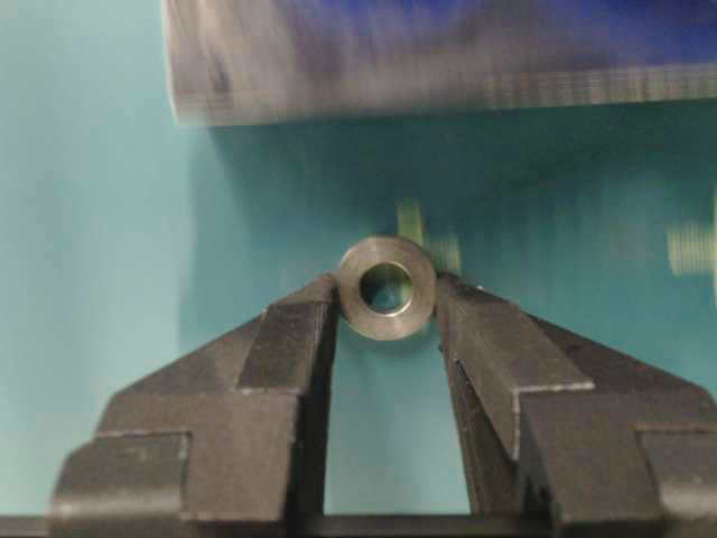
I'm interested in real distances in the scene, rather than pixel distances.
Distance between point (421, 257) and point (489, 511) please
=> Around 0.059 metres.
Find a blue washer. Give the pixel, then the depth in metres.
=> I can't tell, because I don't see any blue washer.
How far is point (583, 418) from where the picture was taken?
=> About 0.084 metres from the camera.
washer visible? (yes/no)
=> yes
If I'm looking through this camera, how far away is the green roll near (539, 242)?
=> I don't see the green roll anywhere in the frame.
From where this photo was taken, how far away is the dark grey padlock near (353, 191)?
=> I don't see a dark grey padlock.
